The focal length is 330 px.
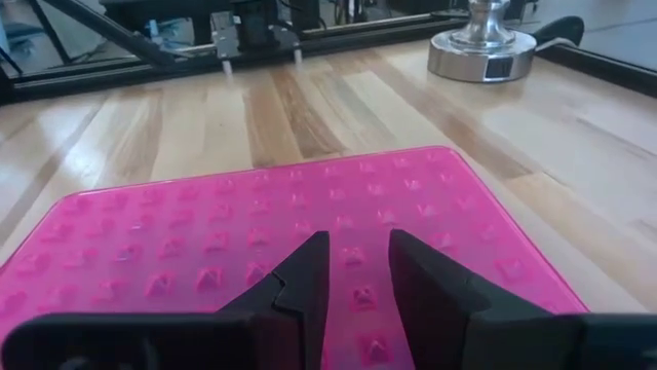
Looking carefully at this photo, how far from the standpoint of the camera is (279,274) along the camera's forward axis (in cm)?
7.4

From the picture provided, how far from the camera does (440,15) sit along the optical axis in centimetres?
60.7

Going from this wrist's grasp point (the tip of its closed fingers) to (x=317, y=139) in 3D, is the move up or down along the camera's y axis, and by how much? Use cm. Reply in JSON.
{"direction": "up", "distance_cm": 6.4}

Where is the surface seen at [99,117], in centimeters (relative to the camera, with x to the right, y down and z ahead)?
(-27.7, -8.4, 39.8)

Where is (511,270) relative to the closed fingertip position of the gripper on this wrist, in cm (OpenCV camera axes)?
(5.2, 1.0, 0.5)

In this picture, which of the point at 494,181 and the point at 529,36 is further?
the point at 529,36

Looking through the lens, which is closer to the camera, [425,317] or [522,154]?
[425,317]

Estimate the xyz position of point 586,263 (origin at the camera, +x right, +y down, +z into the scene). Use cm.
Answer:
(14.4, 4.3, 18.5)

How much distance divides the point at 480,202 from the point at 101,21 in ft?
1.682

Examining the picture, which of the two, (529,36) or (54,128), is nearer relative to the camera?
(54,128)

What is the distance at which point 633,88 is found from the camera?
0.351 m

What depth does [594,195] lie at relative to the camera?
8.97 inches

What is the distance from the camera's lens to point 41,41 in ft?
9.512

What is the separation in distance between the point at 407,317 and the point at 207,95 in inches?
16.28

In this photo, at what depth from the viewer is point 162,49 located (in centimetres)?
49.0

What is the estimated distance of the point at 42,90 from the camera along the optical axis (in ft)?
1.509

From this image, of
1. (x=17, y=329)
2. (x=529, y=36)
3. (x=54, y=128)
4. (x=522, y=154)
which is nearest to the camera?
(x=17, y=329)

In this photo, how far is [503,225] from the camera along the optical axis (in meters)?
0.129

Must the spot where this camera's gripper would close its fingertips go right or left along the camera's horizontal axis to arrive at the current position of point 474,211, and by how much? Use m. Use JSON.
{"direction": "right", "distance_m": 0.050}

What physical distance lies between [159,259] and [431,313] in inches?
4.23

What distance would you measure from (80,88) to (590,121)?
0.623m

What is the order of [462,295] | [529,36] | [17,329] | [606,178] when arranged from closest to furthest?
[17,329], [462,295], [606,178], [529,36]

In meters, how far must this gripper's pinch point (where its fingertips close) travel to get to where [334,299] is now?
0.022

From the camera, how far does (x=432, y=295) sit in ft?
0.239

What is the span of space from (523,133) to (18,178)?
0.460 m

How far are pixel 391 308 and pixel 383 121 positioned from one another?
0.253 m

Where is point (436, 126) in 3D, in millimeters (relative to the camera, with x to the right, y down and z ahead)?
(104, -58, 322)
